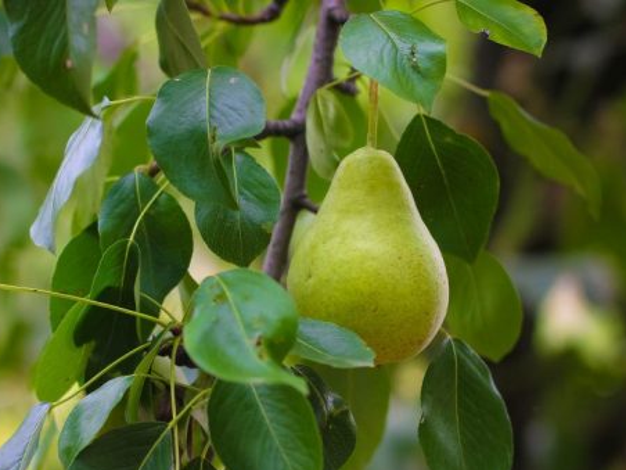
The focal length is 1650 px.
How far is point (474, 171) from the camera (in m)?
0.726
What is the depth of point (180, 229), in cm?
71.3
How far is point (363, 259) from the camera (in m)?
0.677
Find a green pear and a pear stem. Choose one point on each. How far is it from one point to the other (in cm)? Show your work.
Green pear: at (373, 261), depth ≈ 67.6 cm
Pear stem: at (373, 114), depth ≈ 72.3 cm
Offset across the image ≈ 6.6 cm
Depth offset = 72.3 - 67.6 = 4.7 cm
Total distance = sqrt(offset across the image^2 + depth offset^2) = sqrt(6.6^2 + 4.7^2) = 8.1 cm
